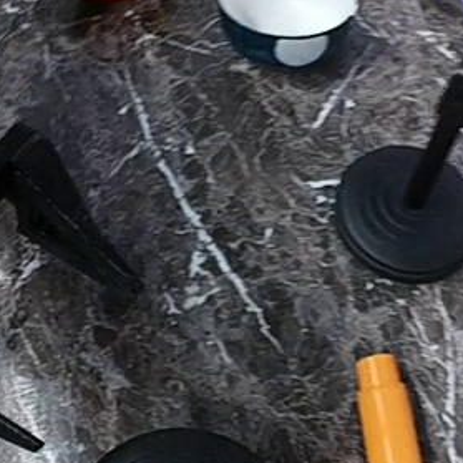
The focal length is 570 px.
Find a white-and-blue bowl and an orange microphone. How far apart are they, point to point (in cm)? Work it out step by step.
White-and-blue bowl: pixel (289, 5), depth ≈ 46.4 cm
Orange microphone: pixel (389, 427), depth ≈ 32.9 cm
Offset across the image ≈ 32.9 cm
Depth offset = 46.4 - 32.9 = 13.5 cm
Distance = √(offset across the image² + depth offset²) = √(32.9² + 13.5²) = 35.6 cm
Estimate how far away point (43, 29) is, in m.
0.491
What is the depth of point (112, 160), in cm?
43.0
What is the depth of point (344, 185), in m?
0.412
